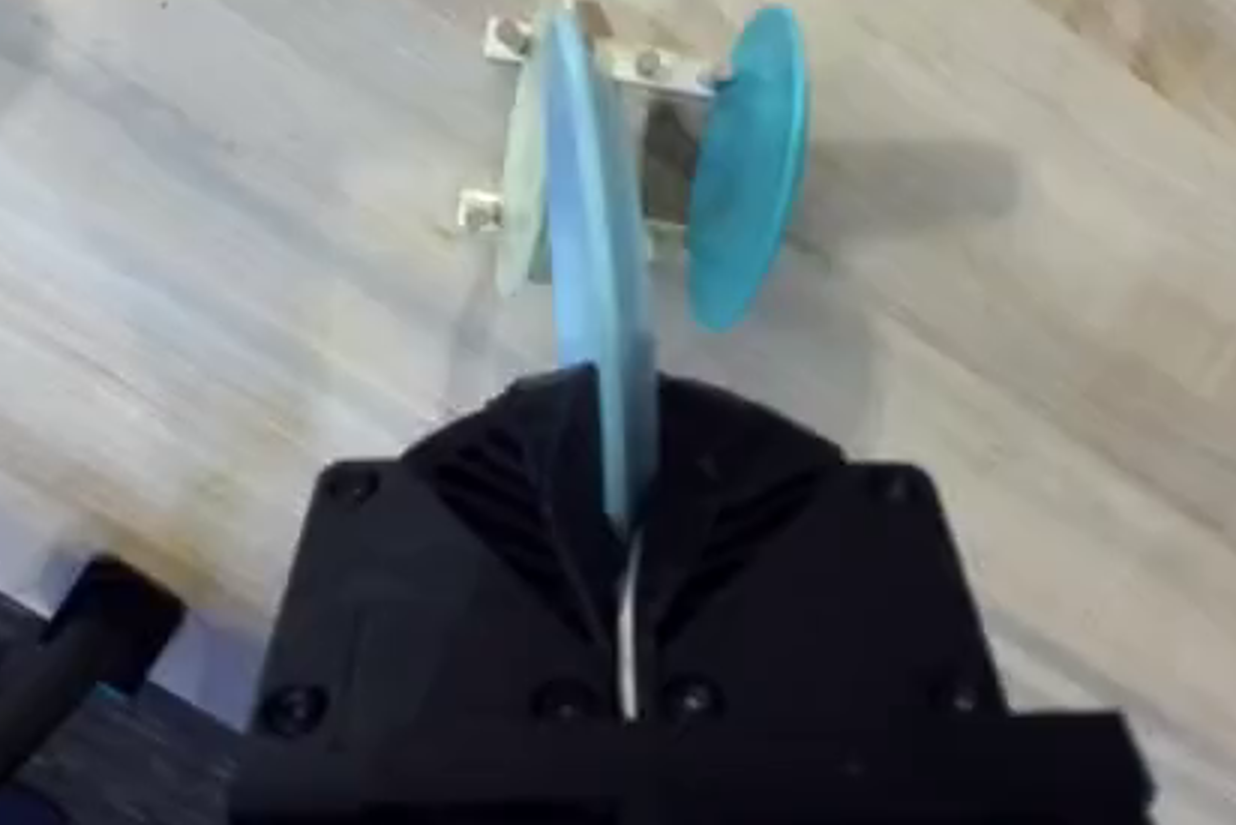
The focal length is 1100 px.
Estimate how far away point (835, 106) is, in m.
0.450
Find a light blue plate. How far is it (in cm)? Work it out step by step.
Location: (751, 169)
Endpoints: (715, 329), (784, 9)
Span in the image = sqrt((784 - 715)**2 + (329 - 9)**2) = 327 px
True span ~ 10.9 cm
Distance from the camera = focal length * true span / span in the image = 1100 * 10.9 / 327 = 36.7 cm
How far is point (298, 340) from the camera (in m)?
0.463
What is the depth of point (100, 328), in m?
0.461
